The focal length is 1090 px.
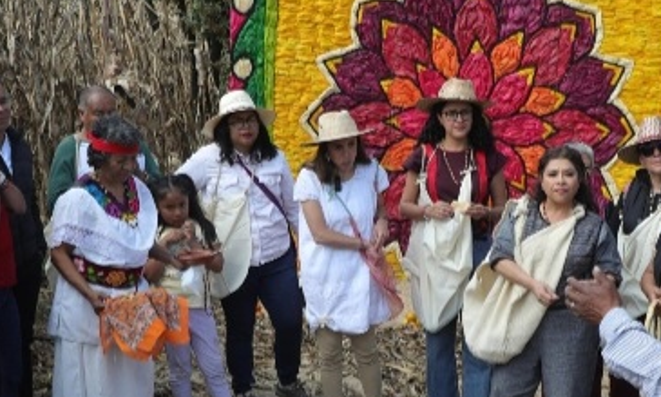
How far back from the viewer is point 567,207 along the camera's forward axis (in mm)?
4818

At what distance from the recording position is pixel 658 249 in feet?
15.8

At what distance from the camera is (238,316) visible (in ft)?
19.3

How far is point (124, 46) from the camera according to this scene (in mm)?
8075

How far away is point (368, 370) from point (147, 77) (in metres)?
3.85

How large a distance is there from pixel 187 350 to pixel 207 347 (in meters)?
0.11

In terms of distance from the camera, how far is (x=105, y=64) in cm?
750

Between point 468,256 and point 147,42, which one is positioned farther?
point 147,42

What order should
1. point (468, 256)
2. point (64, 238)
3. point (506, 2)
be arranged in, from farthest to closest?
point (506, 2), point (468, 256), point (64, 238)

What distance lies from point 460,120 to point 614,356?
10.2 feet

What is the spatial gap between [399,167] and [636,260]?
9.48 feet

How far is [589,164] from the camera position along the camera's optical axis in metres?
5.32

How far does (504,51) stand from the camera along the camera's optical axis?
7.67 m

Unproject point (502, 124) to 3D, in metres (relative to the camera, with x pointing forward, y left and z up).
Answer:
(7.74, -1.23, 0.53)

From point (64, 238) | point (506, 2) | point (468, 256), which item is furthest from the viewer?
point (506, 2)

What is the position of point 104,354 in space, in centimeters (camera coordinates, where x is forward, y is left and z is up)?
(467, 95, -66)

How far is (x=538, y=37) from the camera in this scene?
7629 millimetres

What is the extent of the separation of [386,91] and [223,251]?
2405 mm

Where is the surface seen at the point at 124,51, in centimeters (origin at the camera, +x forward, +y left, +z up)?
(807, 148, 106)

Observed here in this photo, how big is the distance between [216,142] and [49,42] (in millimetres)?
1989

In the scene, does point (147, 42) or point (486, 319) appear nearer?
point (486, 319)

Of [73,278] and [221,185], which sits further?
[221,185]

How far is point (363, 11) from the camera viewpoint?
25.0 feet
